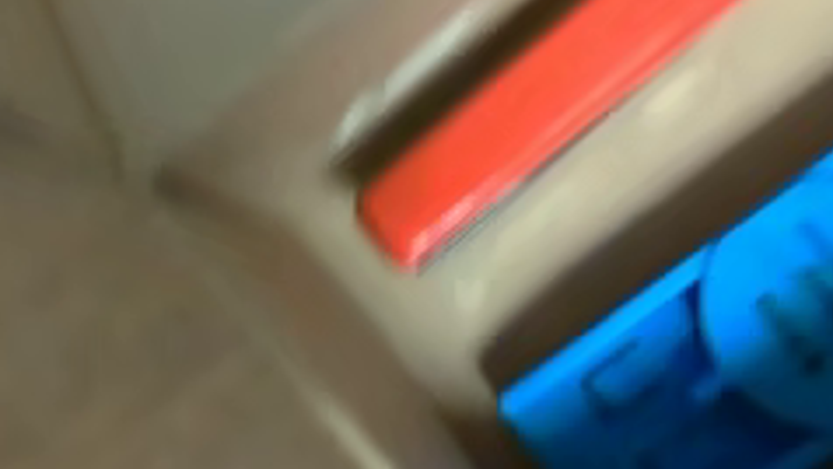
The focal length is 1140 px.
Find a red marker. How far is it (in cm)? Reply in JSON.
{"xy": [649, 12], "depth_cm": 24.2}
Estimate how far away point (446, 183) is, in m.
0.253
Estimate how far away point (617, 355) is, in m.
0.256
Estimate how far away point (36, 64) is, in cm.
27.4
